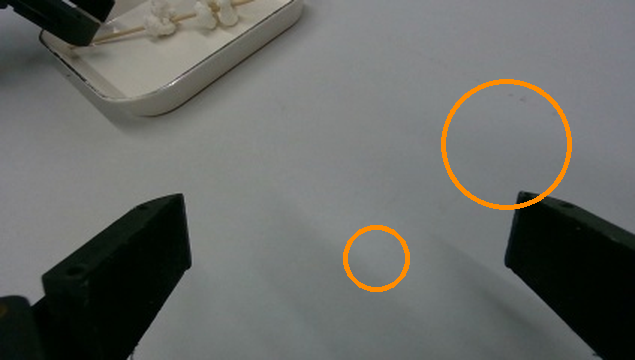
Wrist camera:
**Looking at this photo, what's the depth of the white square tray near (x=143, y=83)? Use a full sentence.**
The depth of the white square tray near (x=143, y=83) is 20.0 centimeters.

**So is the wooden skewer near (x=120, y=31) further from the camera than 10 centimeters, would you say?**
yes

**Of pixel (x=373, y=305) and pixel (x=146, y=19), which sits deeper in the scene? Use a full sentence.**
Seen from the camera, of pixel (x=373, y=305) and pixel (x=146, y=19) the further one is pixel (x=146, y=19).

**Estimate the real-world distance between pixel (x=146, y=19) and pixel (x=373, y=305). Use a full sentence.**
The actual distance between pixel (x=146, y=19) and pixel (x=373, y=305) is close to 24.4 centimeters.

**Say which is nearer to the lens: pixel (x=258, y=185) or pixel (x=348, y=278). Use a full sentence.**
From the camera's viewpoint, the closer of pixel (x=258, y=185) and pixel (x=348, y=278) is pixel (x=348, y=278).

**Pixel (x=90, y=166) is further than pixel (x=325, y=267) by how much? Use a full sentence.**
The depth gap between pixel (x=325, y=267) and the farther pixel (x=90, y=166) is 4.8 centimeters.

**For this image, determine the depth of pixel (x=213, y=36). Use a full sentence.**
From the viewpoint of this photo, pixel (x=213, y=36) is 21.9 centimeters away.

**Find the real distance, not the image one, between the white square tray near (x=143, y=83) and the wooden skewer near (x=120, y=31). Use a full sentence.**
The white square tray near (x=143, y=83) and the wooden skewer near (x=120, y=31) sit about 7.3 centimeters from each other.

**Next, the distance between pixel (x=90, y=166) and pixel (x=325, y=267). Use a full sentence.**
Pixel (x=90, y=166) and pixel (x=325, y=267) are 13.5 centimeters apart.

